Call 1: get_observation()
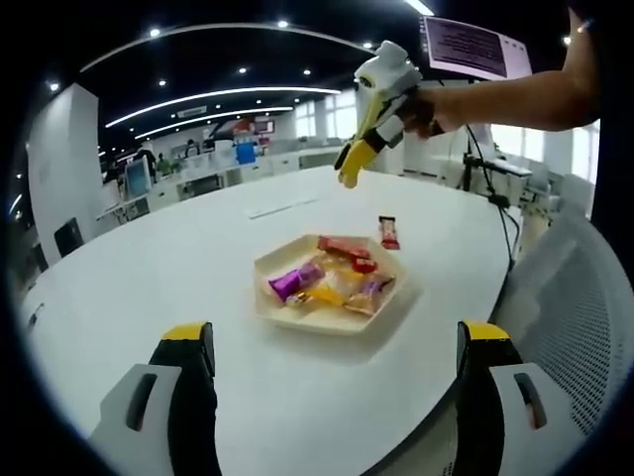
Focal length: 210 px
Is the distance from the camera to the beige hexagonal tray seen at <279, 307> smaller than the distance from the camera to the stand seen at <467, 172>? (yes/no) Yes
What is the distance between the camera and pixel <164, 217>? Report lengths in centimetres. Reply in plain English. Roughly 68 centimeters.
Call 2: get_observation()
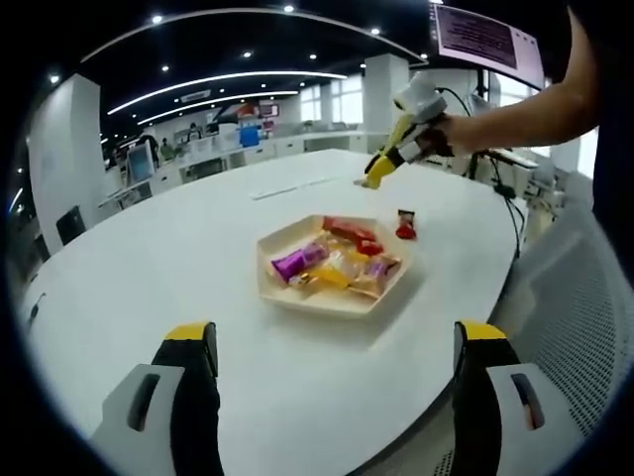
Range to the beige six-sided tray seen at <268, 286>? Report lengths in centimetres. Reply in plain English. 24 centimeters, roughly.
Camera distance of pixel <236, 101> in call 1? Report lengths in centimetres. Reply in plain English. The camera is 491 centimeters from pixel <236, 101> in call 1.
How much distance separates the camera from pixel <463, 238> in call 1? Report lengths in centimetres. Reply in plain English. The camera is 40 centimeters from pixel <463, 238> in call 1.
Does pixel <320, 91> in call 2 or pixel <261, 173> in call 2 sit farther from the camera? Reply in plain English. Pixel <320, 91> in call 2 is more distant.
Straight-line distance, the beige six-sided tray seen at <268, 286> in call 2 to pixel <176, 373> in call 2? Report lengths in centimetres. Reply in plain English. roughly 19 centimeters
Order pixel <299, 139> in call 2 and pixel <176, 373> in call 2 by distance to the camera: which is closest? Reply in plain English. Pixel <176, 373> in call 2 is in front.
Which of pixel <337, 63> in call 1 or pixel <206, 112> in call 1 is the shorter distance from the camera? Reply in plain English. Pixel <337, 63> in call 1 is nearer.
